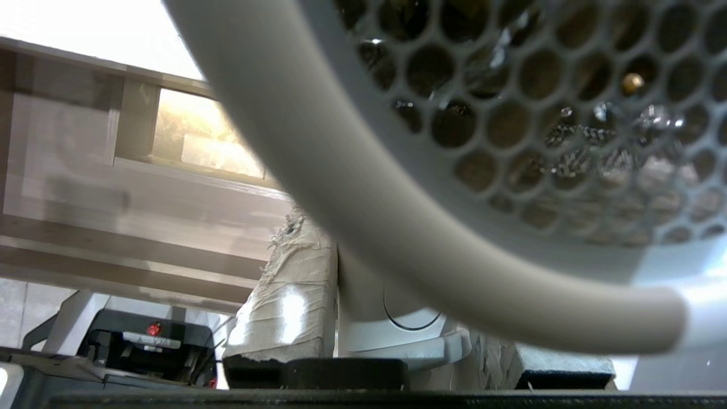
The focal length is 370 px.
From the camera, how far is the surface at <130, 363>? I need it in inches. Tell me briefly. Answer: The camera sees the surface at <130, 363> at a depth of 33.3 inches.
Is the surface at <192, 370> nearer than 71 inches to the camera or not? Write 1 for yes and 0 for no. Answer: 1
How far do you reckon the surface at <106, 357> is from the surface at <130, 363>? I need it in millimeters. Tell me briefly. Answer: The 3D distance between the surface at <106, 357> and the surface at <130, 363> comes to 54 millimeters.
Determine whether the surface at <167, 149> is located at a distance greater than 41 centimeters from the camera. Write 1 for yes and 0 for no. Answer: 1
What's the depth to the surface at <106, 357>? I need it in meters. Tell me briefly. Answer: In this image, the depth of the surface at <106, 357> is roughly 0.838 meters.
